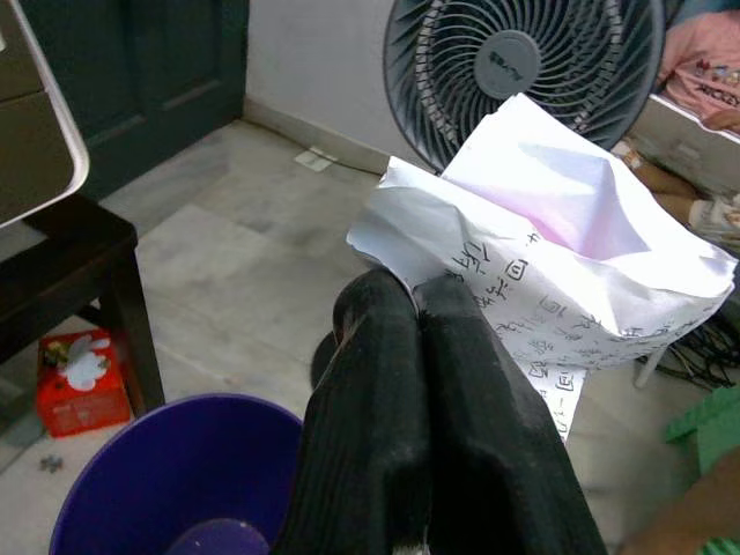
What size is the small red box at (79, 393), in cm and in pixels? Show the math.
Physical size ≈ 15.5 cm
Opposite edges: (67, 335), (87, 429)
Size in pixels = √((87 − 67)² + (429 − 335)²) = 96 px
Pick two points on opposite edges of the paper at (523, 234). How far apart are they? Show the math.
Physical size ≈ 5.7 cm
Opposite edges: (449, 168), (652, 350)
Size in pixels = √((652 − 449)² + (350 − 168)²) = 273 px
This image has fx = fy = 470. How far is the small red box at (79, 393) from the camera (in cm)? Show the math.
Depth = focal length × physical size / size in pixels = 470 × 15.5 / 96 = 75.9 cm
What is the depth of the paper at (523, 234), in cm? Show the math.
Depth = focal length × physical size / size in pixels = 470 × 5.7 / 273 = 9.8 cm
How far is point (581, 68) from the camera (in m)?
0.429
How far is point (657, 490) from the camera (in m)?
0.901
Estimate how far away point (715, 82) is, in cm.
87.8
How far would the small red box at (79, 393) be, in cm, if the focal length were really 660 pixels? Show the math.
Depth = focal length × physical size / size in pixels = 660 × 15.5 / 96 = 106.6 cm
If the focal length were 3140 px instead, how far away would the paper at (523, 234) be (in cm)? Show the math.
Depth = focal length × physical size / size in pixels = 3140 × 5.7 / 273 = 65.6 cm
